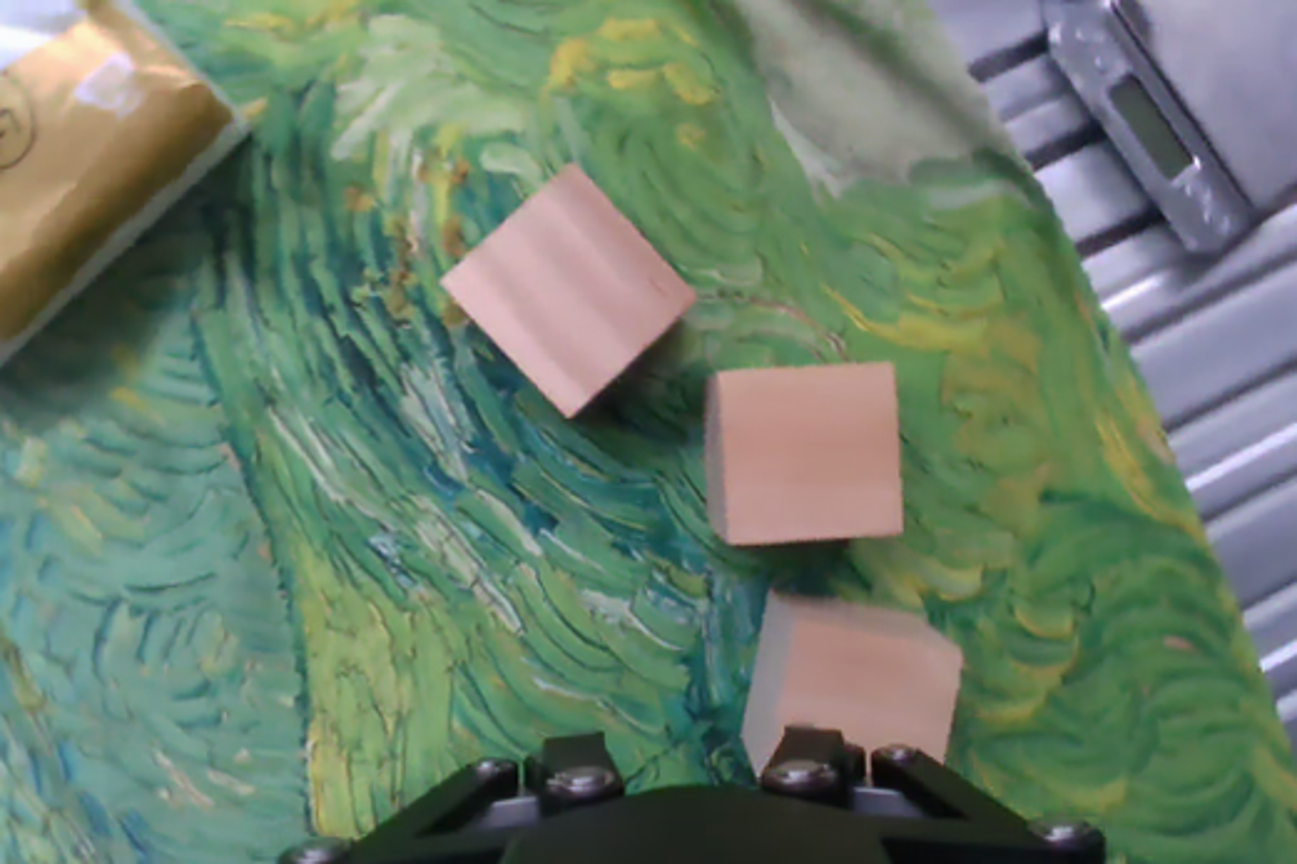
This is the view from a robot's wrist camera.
### Compared with the gold packet, is the light tan block at (568, 287) further right or left in the photo?
right

### Regarding the picture, is the light tan block at (568, 287) down or up from the gold packet?
down

### Does the light tan block at (568, 287) measure narrower than 8.6 cm?
Yes.

